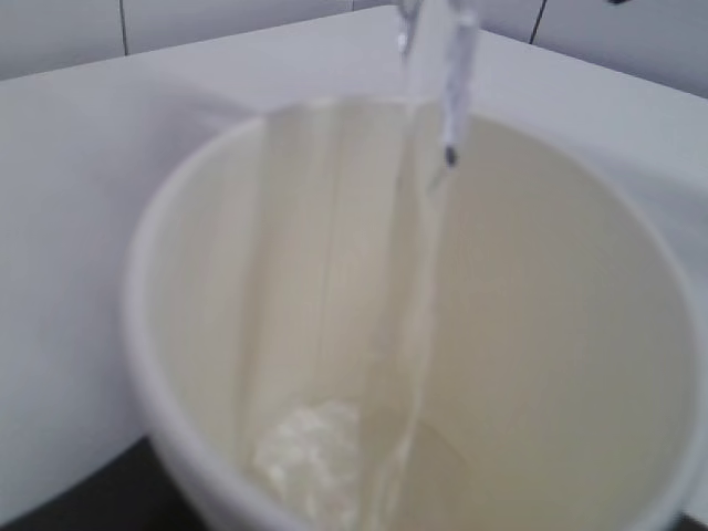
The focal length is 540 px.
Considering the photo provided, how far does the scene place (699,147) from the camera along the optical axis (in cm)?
40.4

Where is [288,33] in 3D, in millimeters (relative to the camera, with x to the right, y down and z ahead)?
(-58, -186, 476)

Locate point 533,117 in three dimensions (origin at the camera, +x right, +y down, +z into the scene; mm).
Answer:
(132, -96, 404)

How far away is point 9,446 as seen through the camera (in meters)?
0.146

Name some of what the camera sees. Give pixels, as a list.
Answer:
- stream (426, 221)
- cup (553, 333)

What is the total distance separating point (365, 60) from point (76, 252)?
308mm

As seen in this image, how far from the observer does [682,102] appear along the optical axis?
489mm

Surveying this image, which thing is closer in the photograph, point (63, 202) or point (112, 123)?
point (63, 202)

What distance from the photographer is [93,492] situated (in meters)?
0.072

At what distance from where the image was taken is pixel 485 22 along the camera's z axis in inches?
23.06

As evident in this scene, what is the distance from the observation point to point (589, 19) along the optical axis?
53.3 cm

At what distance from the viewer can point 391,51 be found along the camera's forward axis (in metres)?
0.481

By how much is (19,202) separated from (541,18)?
504mm

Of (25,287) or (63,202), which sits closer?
(25,287)

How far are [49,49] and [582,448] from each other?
0.380m

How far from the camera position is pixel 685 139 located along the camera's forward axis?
41.3cm

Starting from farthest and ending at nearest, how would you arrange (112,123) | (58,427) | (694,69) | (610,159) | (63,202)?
1. (694,69)
2. (610,159)
3. (112,123)
4. (63,202)
5. (58,427)

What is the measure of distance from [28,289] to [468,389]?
0.159m
